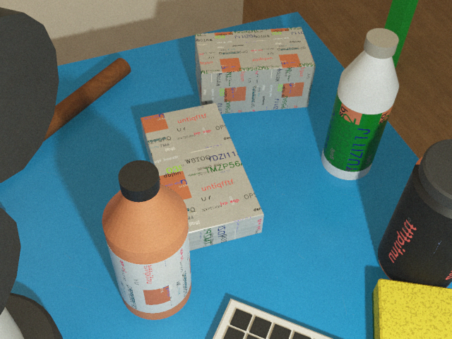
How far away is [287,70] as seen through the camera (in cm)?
65.1

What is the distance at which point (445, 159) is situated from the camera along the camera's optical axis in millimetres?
451

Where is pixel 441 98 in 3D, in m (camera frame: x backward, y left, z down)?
(-2.003, -0.795, -0.262)

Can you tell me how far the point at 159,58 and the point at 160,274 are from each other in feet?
1.297

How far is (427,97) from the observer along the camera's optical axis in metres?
2.007

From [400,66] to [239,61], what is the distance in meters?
1.631

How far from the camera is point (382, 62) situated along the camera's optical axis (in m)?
0.517

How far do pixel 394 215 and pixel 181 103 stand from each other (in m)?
0.316

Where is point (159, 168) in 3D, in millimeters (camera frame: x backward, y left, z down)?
(-589, 71, -1)

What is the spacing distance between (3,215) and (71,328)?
8.37 inches

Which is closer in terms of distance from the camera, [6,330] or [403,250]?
[6,330]

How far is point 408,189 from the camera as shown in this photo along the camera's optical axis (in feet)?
1.549

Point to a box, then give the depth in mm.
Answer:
[254, 70], 644 mm

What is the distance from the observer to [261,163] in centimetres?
64.2

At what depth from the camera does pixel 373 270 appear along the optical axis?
55.4cm

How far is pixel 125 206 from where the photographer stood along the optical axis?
0.413 meters

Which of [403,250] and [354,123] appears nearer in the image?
[403,250]

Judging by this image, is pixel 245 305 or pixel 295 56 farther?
pixel 295 56
